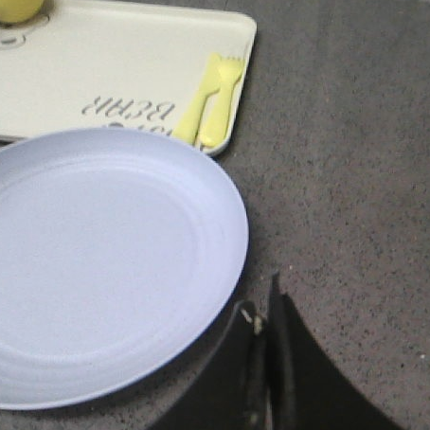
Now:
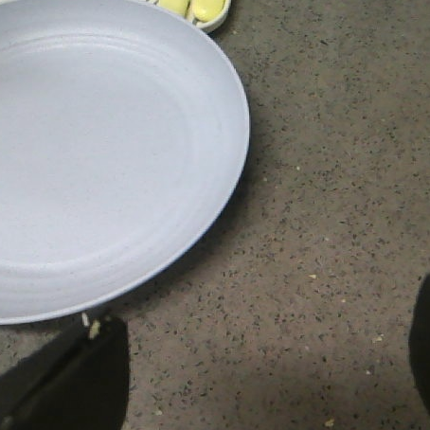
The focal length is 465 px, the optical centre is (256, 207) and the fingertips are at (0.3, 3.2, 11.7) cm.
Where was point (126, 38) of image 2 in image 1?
[143, 162]
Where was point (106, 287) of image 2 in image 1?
[120, 376]
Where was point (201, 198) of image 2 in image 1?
[206, 295]
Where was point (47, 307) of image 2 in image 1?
[67, 394]
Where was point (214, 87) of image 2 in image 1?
[218, 201]
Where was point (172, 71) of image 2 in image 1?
[181, 187]
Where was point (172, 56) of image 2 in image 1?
[182, 175]
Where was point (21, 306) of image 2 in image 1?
[43, 394]
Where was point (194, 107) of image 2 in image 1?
[200, 217]
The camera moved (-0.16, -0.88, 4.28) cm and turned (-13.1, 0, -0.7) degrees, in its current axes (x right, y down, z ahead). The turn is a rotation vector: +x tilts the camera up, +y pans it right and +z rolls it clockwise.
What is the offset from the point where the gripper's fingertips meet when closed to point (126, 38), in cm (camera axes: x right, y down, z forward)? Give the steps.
Match in image 1: (143, 162)
Lens distortion: small
Corrected for the turn = (143, 162) rotated by (13.1, 0, 0.7) degrees = (139, 49)
Parallax in x = 139 - 126 = 13 px
Pixels from centre = 139 - 256 = -117 px
Depth = (focal length * move right - pixels from centre * move ahead) / parallax = (465 * (-0.16) - (-117) * 4.28) / 13 = (-74.4 - (-500.76)) / 13 = 426.36 / 13 = 32.8 cm
Right of the camera = (x - centre x) * depth / focal length = (126 - 256) * 32.8 / 465 = -9.2 cm
Down from the camera = (y - centre y) * depth / focal length = (38 - 207) * 32.8 / 465 = -11.9 cm
From the fingertips = (right, down, depth) - fingertips = (-9.2, -11.9, 32.8) - (0.3, 3.2, 11.7) = (-9.5, -15.1, 21.1) cm
If I closed now, would that point be between the fingertips? no
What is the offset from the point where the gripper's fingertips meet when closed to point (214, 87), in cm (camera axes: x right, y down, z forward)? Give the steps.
Match in image 1: (218, 201)
Lens distortion: small
Corrected for the turn = (218, 201) rotated by (13.1, 0, 0.7) degrees = (218, 92)
Parallax in y = 92 - 87 = 5 px, too small to triangulate
Depth ≈ 29.2 cm
Right of the camera = (x - centre x) * depth / focal length = (214 - 256) * 29.2 / 465 = -2.6 cm
Down from the camera = (y - centre y) * depth / focal length = (87 - 207) * 29.2 / 465 = -7.5 cm
From the fingertips = (right, down, depth) - fingertips = (-2.6, -7.5, 29.2) - (0.3, 3.2, 11.7) = (-2.9, -10.7, 17.5) cm
If I closed now, would that point be between the fingertips? no
